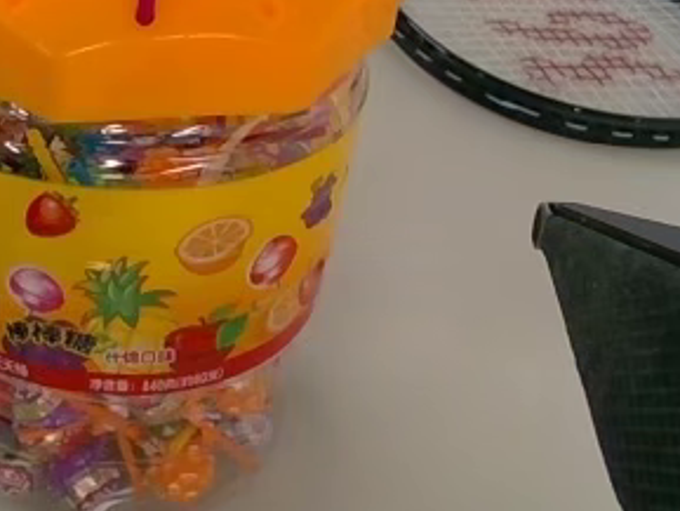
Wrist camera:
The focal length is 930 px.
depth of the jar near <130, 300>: 26.4cm
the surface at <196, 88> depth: 22.0cm
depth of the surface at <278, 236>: 27.0cm
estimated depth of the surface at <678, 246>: 8.7cm
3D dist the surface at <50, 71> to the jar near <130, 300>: 7.9cm
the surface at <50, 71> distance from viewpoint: 20.9cm
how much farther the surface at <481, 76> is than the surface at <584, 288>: 48.6cm
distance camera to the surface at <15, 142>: 23.0cm
